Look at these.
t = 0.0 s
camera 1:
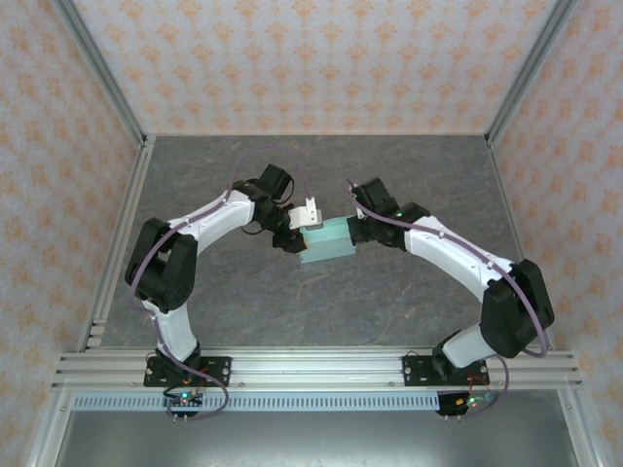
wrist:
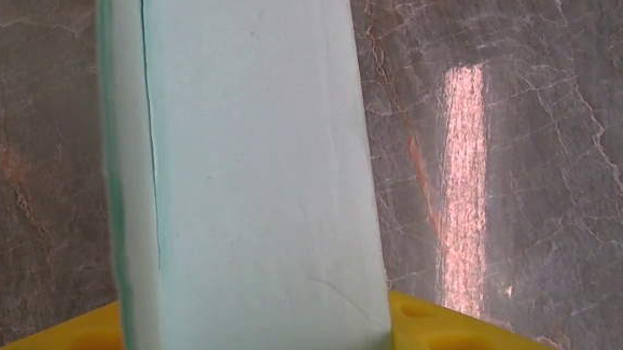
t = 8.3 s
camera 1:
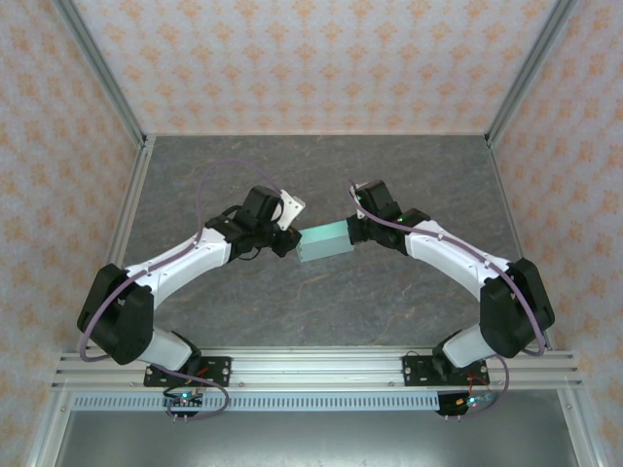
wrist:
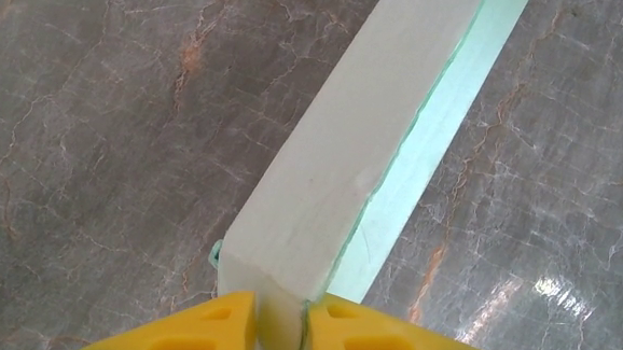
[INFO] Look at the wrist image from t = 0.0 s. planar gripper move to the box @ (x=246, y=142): Left 0.2 inches / up 1.7 inches.
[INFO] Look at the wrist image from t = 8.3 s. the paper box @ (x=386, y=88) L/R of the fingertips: Right.
